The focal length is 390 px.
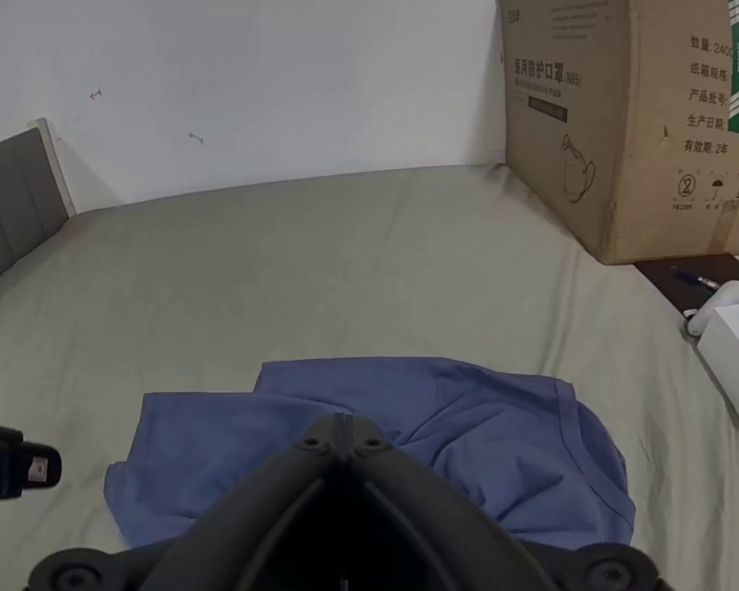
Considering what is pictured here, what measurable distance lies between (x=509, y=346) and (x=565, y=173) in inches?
17.70

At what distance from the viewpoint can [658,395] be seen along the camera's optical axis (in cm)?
35.5

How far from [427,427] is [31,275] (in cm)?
99.6

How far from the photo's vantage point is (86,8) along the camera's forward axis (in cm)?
76.0

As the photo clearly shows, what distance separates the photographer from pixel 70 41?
81.3 cm

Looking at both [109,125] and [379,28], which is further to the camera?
[109,125]

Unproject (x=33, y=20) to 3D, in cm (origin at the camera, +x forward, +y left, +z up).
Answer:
(73.9, 113.9, 91.6)

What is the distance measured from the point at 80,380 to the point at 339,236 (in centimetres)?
52.0

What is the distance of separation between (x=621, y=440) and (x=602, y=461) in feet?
0.186

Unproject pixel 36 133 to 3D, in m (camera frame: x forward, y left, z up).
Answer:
(0.910, 1.134, 0.530)

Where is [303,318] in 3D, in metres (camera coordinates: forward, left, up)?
(0.533, 0.091, -0.033)

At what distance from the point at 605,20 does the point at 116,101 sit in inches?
51.59

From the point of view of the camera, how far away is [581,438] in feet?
1.060

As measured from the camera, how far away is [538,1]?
0.612m

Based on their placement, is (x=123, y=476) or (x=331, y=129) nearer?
(x=123, y=476)

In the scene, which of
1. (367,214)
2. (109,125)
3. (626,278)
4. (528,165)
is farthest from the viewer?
(109,125)

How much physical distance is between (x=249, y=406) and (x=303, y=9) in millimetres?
1000

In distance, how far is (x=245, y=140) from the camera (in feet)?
3.457

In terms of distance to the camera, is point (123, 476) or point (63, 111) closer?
point (123, 476)

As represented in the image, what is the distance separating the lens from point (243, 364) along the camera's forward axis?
1.522 ft

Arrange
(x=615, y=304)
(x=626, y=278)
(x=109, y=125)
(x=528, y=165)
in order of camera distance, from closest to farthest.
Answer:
1. (x=615, y=304)
2. (x=626, y=278)
3. (x=528, y=165)
4. (x=109, y=125)

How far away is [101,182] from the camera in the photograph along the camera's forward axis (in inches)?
43.56

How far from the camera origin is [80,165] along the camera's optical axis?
1.062 m
